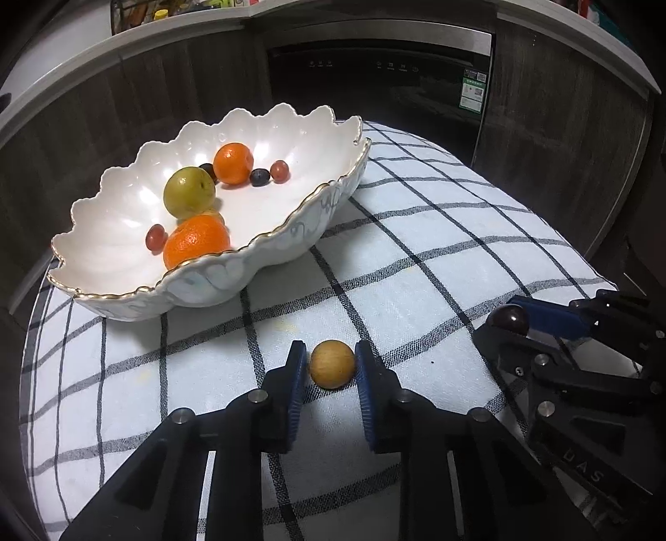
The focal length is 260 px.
between the point at (513, 433) and the point at (480, 349) which is further from camera
the point at (480, 349)

Report the depth value at the point at (381, 251).
18cm

Is the point at (474, 169) at less than 33cm from the camera? Yes or no?
no

